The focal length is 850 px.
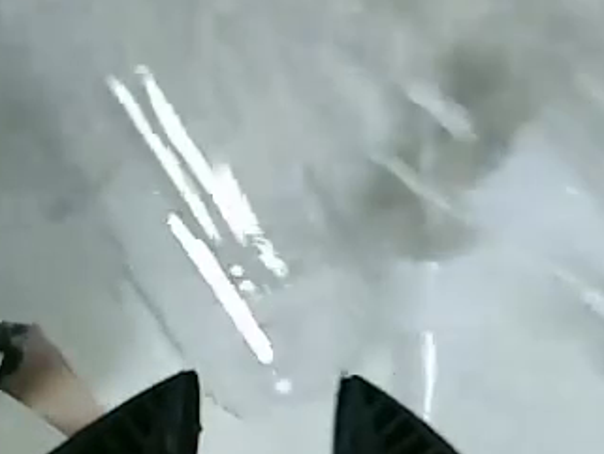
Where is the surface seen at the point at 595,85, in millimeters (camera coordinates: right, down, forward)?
(57, -27, 172)

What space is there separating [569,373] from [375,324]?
46 millimetres

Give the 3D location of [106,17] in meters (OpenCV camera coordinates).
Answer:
(-0.039, -0.041, 0.173)

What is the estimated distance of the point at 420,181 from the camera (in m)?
0.183

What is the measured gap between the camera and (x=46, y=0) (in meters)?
0.173

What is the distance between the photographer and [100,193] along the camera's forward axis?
189 mm

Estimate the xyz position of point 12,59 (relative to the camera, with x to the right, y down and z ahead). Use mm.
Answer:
(-60, -35, 178)

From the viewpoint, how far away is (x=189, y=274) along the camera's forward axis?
19.6cm

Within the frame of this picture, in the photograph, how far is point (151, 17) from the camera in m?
0.173

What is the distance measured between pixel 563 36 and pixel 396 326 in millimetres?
71

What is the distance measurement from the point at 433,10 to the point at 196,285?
3.11 inches

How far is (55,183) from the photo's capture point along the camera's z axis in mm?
189

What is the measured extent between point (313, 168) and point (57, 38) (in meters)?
0.059

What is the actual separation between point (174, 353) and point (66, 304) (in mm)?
29

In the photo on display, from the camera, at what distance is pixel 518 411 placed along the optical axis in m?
0.205

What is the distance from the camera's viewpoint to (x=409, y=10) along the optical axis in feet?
0.554

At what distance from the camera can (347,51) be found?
0.173m

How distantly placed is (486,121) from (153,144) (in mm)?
69
